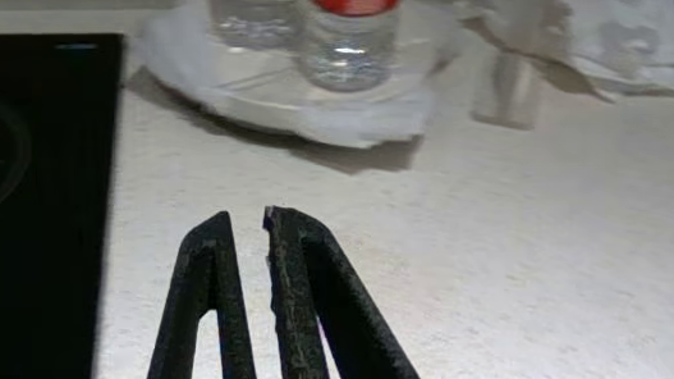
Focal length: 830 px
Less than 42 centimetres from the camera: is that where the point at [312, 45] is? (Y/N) N
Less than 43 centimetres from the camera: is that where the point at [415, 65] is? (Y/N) N
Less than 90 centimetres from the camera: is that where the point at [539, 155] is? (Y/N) Y
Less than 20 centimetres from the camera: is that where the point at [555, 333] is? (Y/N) N
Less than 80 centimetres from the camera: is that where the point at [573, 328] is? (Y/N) Y
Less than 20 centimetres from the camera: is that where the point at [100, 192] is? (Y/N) N
